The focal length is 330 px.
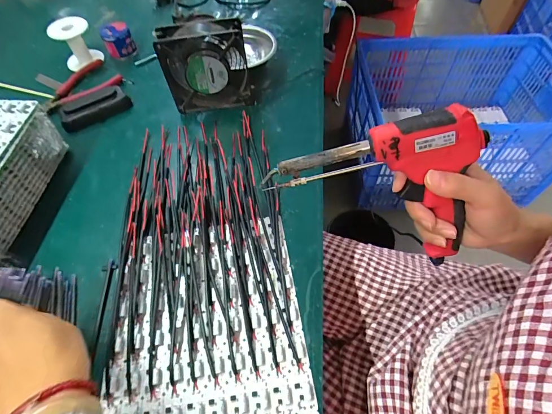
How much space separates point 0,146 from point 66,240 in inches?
5.10

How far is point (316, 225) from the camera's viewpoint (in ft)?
1.288

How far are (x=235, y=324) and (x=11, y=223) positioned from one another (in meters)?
0.308

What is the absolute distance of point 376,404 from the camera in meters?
0.348

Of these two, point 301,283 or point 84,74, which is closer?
point 301,283

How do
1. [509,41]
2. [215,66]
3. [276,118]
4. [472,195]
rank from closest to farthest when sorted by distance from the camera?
[472,195] → [215,66] → [276,118] → [509,41]

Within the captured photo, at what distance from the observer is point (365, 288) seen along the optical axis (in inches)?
17.22

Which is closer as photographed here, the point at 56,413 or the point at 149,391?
the point at 56,413

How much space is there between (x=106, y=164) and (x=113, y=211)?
0.092 metres

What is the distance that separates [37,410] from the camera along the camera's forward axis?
0.675 feet

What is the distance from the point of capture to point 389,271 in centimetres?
45.6

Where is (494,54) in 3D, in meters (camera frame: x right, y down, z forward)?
(0.822, -0.574, 1.222)

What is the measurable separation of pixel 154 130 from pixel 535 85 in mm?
1394

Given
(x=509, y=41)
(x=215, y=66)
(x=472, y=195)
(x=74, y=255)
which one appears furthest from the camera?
(x=509, y=41)

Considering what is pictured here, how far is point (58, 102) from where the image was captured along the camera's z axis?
0.530 meters

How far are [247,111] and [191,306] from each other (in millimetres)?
310

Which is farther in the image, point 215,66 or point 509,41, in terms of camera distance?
point 509,41

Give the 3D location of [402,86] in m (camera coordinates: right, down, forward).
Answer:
(0.508, -0.487, 1.310)

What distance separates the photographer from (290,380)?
302 mm

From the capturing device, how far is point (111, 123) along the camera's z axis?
0.522 metres

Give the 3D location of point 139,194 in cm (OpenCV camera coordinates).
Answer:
(-17.8, -1.7, 42.3)

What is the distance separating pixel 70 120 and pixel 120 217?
0.208 meters

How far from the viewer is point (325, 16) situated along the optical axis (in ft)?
2.617
